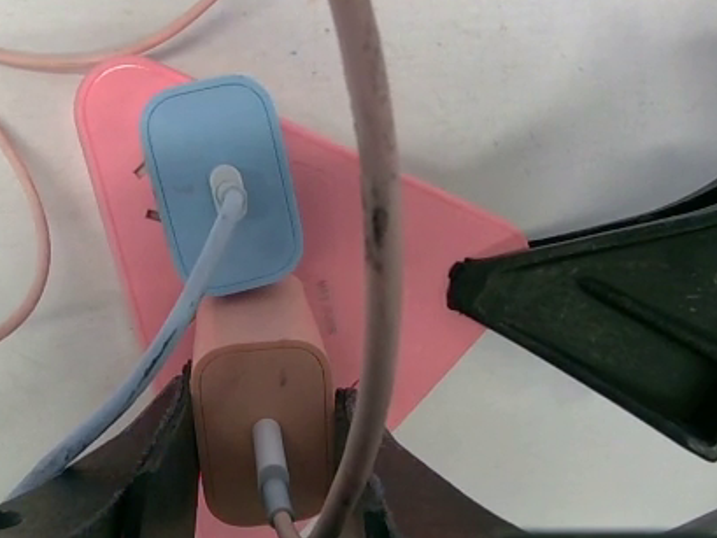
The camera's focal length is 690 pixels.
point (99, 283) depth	20 centimetres
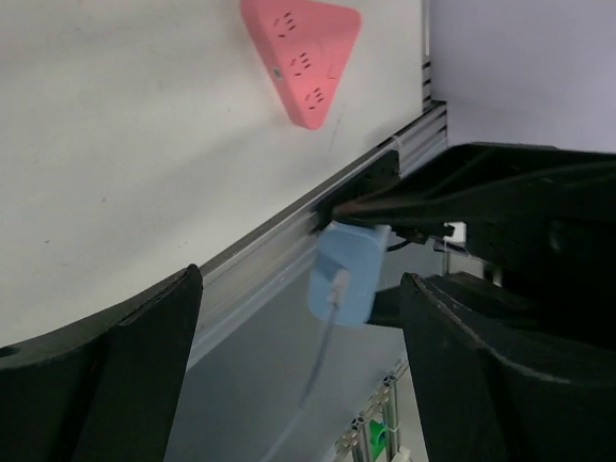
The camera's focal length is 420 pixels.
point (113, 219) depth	35 centimetres
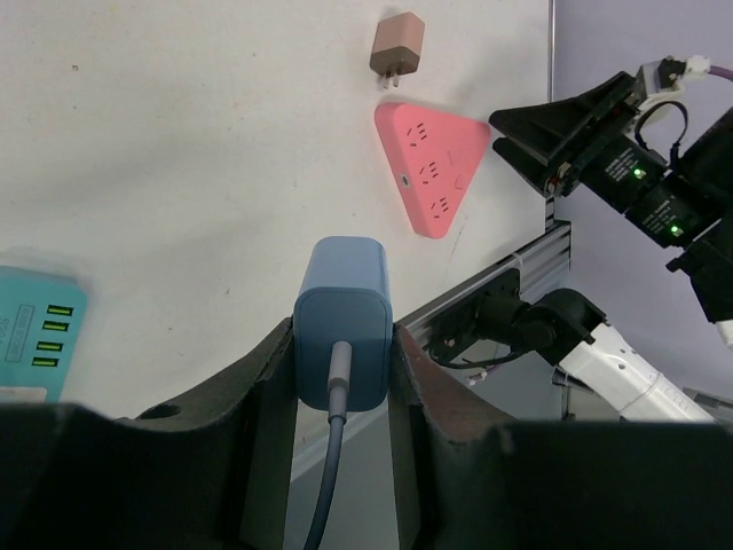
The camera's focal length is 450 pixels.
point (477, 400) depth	9 centimetres
